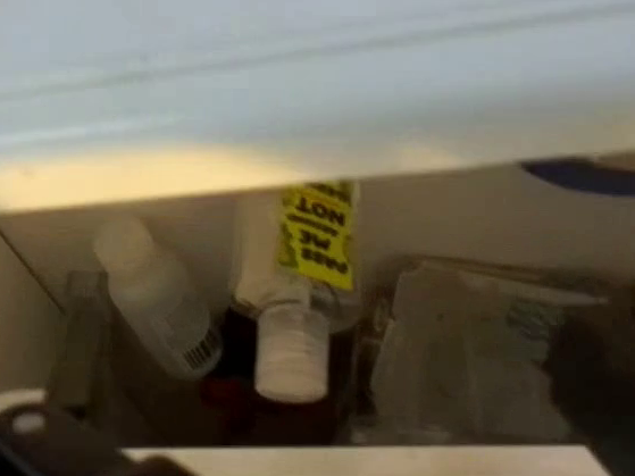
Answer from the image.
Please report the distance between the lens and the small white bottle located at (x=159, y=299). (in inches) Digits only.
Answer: 13.8
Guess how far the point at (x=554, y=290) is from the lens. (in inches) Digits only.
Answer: 14.2
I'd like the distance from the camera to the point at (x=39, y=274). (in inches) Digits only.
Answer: 15.3
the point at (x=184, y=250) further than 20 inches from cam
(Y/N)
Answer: N
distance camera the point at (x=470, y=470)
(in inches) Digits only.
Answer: 10.0
